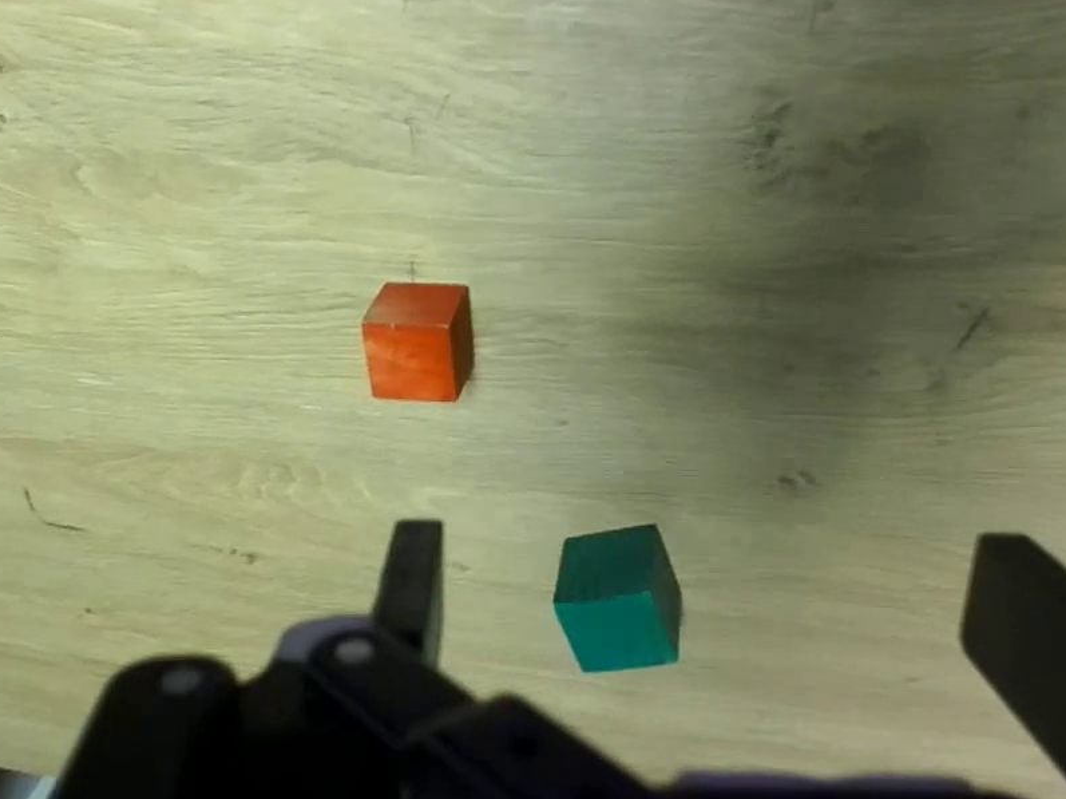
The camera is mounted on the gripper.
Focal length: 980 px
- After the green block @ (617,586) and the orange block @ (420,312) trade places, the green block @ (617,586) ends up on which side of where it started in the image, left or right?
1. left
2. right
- 1.
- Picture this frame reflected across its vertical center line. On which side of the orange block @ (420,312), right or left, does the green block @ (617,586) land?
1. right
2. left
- 2.
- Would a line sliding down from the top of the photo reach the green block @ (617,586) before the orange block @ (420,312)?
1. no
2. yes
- 1.
